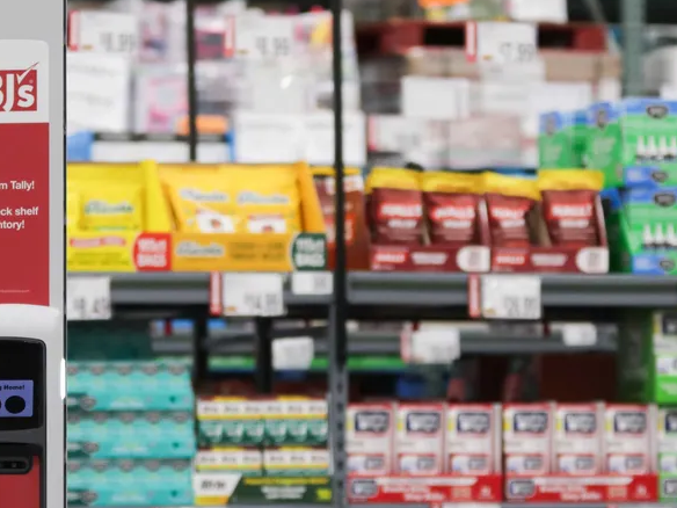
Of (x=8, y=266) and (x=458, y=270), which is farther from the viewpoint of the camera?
(x=458, y=270)

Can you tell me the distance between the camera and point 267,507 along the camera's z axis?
8398 millimetres

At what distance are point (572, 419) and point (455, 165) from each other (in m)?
3.63

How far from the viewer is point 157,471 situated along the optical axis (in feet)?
27.3

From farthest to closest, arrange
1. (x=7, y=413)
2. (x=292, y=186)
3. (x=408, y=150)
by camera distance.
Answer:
(x=408, y=150) > (x=292, y=186) > (x=7, y=413)

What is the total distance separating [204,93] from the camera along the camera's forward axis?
11.9m

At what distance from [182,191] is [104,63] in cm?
336

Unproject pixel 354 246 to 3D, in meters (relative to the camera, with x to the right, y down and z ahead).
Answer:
(0.05, -0.02, 8.73)

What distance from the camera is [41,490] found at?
5.50 m

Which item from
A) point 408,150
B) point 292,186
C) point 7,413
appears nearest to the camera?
point 7,413

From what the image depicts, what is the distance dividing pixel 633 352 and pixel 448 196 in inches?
34.9

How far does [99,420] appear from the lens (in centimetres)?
829

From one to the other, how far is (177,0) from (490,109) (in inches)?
63.2

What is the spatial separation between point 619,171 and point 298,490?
1.54 metres

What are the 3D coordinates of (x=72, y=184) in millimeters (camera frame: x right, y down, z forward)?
(-857, -223, 8378)

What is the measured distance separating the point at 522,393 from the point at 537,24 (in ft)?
11.7

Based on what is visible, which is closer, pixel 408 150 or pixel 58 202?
pixel 58 202

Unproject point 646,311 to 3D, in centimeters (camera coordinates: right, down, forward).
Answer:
(104, 20, 888)

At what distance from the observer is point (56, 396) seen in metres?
5.52

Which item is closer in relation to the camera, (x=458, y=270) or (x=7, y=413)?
(x=7, y=413)

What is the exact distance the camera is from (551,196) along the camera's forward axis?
874 cm

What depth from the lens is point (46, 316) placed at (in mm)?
5505

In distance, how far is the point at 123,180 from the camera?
8.49 meters
